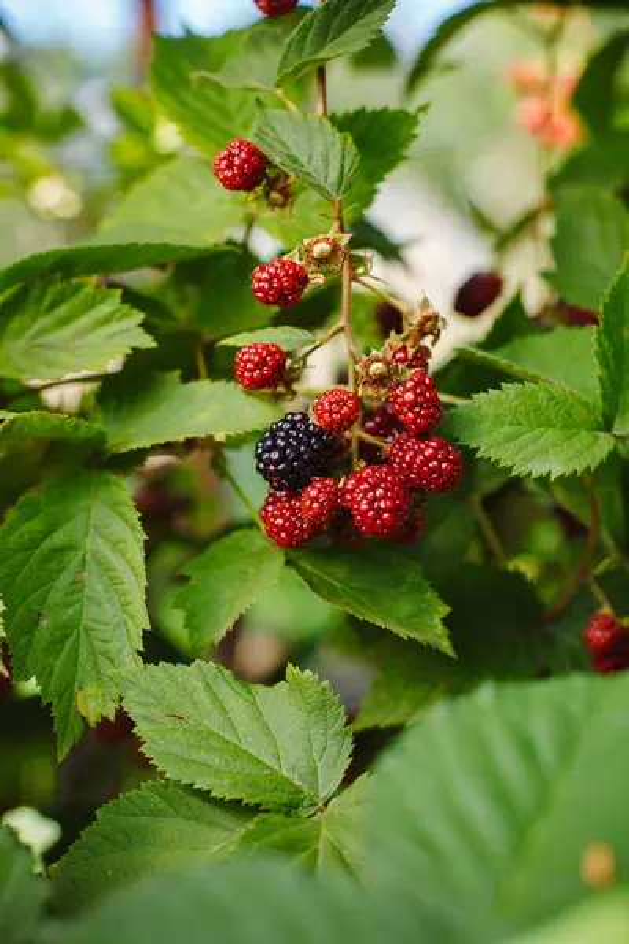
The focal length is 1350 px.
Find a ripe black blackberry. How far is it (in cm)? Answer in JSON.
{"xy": [294, 453], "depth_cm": 34.7}
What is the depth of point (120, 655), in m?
0.352
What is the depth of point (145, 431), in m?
0.379
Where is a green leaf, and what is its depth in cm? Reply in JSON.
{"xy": [242, 733], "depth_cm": 33.9}
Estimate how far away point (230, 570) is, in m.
0.377
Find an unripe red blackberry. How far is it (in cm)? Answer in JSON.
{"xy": [426, 463], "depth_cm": 34.3}
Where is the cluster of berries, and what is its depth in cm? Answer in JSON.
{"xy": [324, 442], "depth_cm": 35.0}
